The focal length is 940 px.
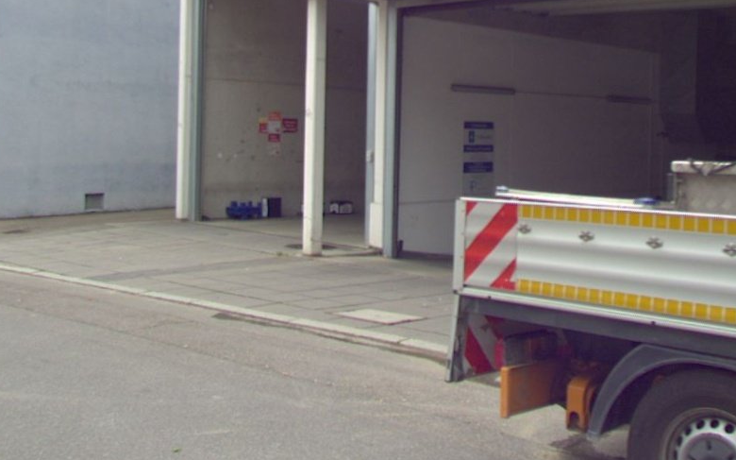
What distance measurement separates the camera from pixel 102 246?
573 inches

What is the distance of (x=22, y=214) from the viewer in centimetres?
1895

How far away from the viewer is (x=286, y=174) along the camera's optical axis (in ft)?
63.7

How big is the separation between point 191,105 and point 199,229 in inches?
94.8

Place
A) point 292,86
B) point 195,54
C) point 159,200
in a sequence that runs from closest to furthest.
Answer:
point 195,54 < point 292,86 < point 159,200

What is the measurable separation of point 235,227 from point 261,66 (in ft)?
10.9

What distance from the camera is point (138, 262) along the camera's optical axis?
12.8 metres

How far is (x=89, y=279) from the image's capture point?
1129cm

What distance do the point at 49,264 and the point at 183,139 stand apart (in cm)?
915

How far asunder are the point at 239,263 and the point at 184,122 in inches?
226

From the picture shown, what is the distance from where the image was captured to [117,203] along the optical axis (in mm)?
20332

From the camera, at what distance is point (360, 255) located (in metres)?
13.7

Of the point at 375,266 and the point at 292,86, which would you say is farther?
the point at 292,86

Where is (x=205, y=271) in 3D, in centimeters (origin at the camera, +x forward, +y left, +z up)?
(1192, 201, -48)

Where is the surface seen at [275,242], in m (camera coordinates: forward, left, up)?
(15.19, 1.47, -0.17)

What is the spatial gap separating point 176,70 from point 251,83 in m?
3.15

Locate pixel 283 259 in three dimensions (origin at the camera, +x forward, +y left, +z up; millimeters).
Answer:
(12914, 1134, -369)

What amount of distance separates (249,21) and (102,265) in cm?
755

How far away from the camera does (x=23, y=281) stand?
11.1 meters

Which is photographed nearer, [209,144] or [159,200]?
[209,144]

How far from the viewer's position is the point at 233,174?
732 inches

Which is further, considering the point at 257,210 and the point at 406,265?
the point at 257,210

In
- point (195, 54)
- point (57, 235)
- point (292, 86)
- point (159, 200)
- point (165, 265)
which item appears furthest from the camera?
point (159, 200)
